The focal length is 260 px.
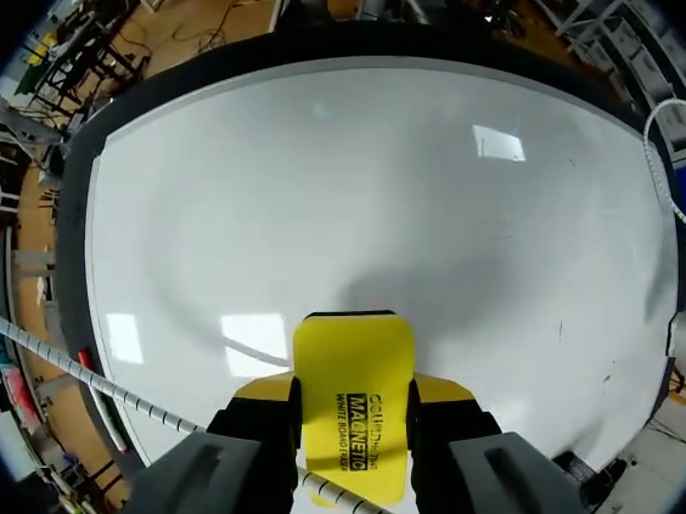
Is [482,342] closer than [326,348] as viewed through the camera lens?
No

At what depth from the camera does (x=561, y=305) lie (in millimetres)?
155

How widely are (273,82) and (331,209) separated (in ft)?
0.401

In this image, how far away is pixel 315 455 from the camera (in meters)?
0.084

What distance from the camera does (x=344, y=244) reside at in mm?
162

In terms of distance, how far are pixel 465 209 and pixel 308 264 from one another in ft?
0.368

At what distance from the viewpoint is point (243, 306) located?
0.535 feet

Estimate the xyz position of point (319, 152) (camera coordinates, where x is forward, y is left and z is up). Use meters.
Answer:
(0.164, 0.017, 0.071)

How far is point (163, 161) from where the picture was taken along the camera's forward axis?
0.169 metres

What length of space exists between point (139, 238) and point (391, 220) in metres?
0.205

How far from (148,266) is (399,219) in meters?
0.198

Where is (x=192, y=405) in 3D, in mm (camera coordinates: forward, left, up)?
(162, 129, -123)

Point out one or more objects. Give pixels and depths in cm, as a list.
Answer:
- eraser (350,394): 8.8 cm

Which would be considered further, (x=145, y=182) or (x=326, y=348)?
(x=145, y=182)

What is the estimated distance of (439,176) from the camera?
16.1cm

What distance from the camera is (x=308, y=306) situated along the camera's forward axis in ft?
0.531

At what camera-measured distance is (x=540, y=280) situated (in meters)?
0.156
